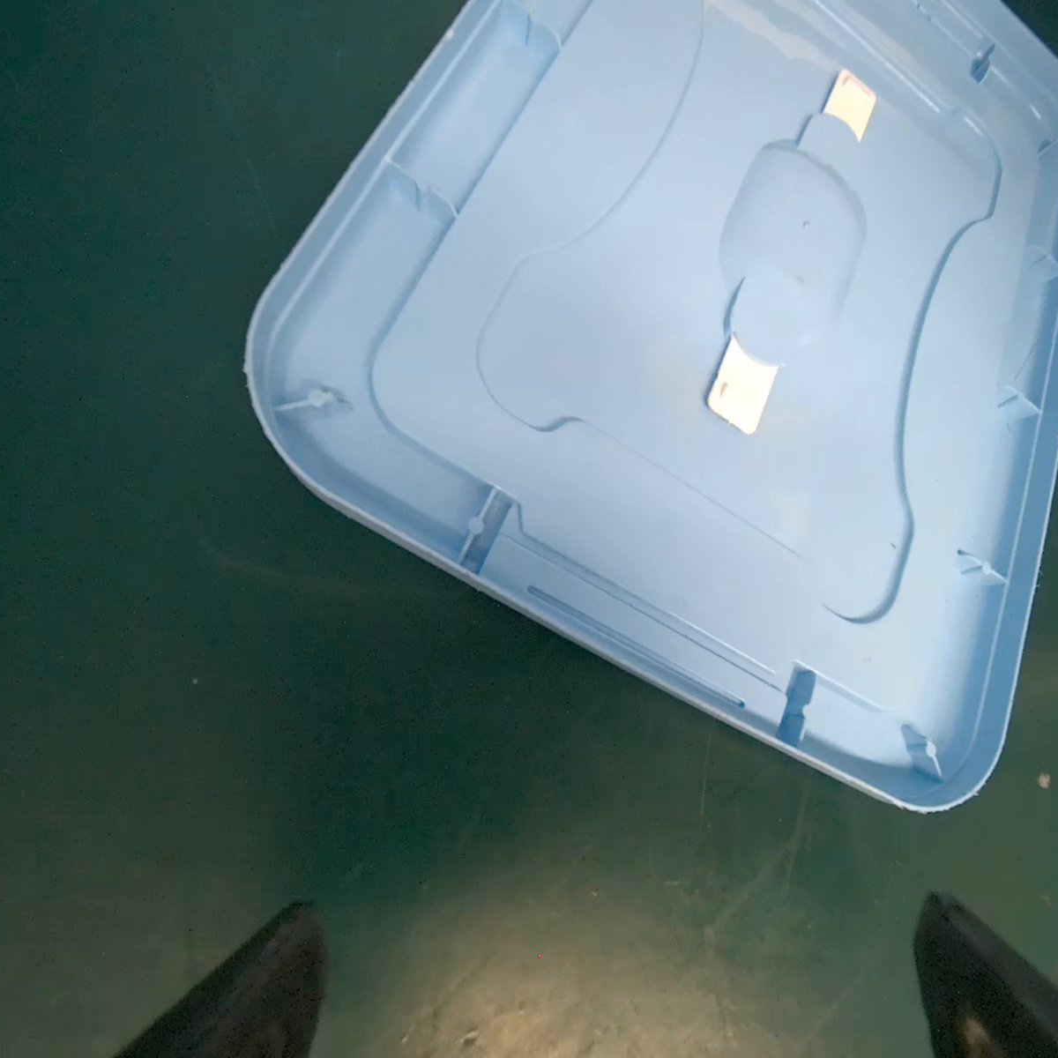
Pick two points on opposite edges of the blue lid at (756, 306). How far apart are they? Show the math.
True size ≈ 25.2 cm
Endpoints: (388, 115), (1055, 461)
Size in the image = √((1055 - 388)² + (461 - 115)²) = 751 px
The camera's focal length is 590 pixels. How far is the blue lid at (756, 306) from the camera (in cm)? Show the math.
Depth = focal length · true size / size in the image = 590 · 25.2 / 751 = 19.8 cm
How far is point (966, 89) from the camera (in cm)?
26.4
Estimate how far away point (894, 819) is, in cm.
19.0
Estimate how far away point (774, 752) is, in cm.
18.0
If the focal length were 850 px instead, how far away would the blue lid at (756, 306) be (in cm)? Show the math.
Depth = focal length · true size / size in the image = 850 · 25.2 / 751 = 28.5 cm
